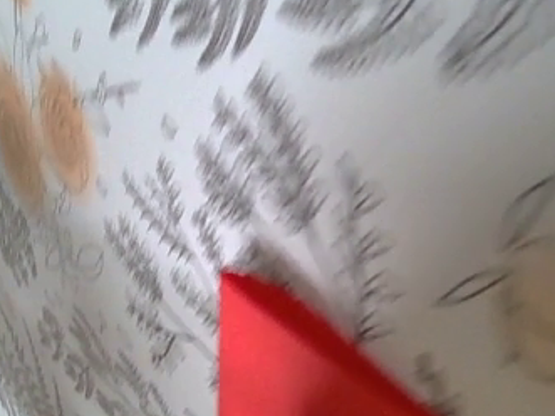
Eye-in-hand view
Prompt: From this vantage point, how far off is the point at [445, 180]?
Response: roughly 64 millimeters

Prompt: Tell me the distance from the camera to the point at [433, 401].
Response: roughly 73 millimeters

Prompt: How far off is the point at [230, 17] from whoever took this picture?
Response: roughly 86 millimeters

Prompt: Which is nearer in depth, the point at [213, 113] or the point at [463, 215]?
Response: the point at [463, 215]

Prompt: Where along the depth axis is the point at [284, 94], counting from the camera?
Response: roughly 81 millimeters

